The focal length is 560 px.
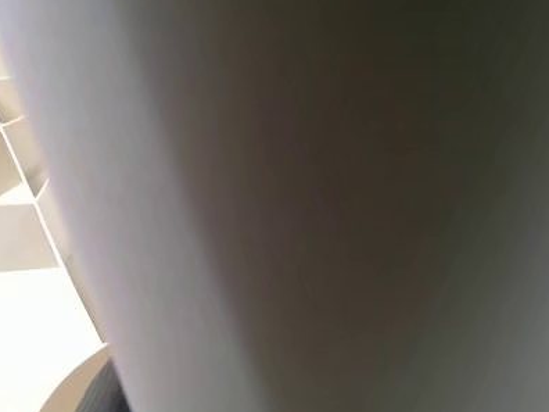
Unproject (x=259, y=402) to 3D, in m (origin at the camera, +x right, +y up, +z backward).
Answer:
(-0.001, -0.020, -0.055)

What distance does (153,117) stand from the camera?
0.046 meters

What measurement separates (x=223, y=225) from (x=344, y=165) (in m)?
0.012

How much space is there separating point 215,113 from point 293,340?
0.072 ft

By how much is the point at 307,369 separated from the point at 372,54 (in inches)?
1.15

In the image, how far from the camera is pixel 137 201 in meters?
0.050

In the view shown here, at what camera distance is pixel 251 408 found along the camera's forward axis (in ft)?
0.183

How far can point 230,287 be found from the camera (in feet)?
0.165

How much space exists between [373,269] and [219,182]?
1.5 cm

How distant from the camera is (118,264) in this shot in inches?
2.12

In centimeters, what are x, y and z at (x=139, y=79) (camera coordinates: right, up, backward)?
(-1.1, 1.0, -4.5)

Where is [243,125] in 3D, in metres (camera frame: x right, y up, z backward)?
(-0.002, 0.006, -0.044)

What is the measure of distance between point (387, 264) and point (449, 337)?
0.41 inches

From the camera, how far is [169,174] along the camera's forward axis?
4.7 cm

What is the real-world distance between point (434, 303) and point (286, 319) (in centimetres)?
1.3

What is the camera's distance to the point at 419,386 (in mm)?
53

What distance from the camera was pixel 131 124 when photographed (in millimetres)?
47

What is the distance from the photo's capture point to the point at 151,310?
0.054 m
